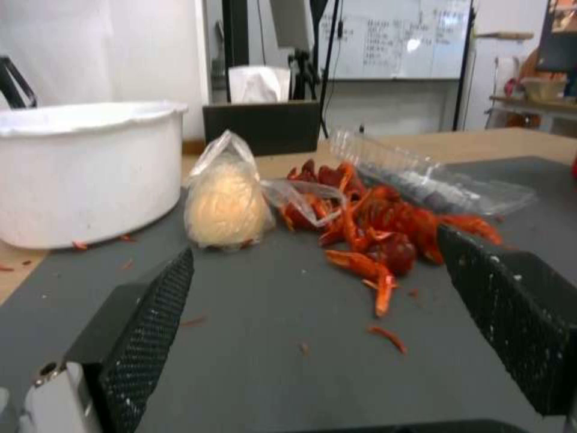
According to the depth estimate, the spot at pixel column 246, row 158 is twelve inches from the camera.
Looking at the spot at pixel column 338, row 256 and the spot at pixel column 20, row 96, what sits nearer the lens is the spot at pixel column 338, row 256.
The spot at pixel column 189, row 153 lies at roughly twenty-four inches from the camera.
